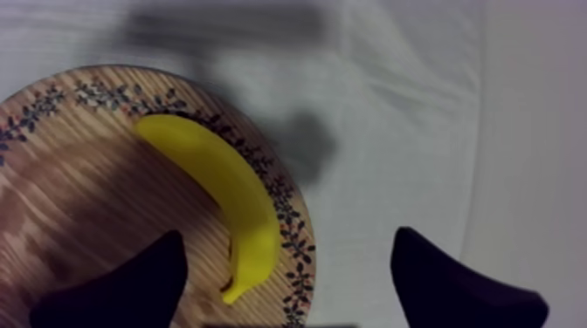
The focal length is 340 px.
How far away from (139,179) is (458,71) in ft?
1.033

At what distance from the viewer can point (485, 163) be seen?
0.350 metres

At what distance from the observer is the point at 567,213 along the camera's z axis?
27.2 cm

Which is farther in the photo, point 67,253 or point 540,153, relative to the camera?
point 540,153

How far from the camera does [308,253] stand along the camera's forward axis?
0.860 ft

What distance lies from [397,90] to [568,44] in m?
0.214

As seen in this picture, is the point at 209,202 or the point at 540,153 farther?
the point at 540,153

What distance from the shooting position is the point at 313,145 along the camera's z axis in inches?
10.31

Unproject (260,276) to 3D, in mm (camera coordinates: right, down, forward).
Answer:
(-30, 79, 230)

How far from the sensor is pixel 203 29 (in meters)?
0.215

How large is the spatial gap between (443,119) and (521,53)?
13.6cm

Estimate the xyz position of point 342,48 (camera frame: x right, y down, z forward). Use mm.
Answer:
(32, -95, 263)

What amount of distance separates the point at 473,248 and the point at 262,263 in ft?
0.874

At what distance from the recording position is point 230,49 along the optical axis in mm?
225

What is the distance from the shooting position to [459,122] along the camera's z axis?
0.330 metres

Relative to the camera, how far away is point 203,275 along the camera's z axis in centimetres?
23.6

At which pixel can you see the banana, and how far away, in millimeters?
(224, 187), 210 millimeters

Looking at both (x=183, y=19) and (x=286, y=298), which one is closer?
(x=183, y=19)
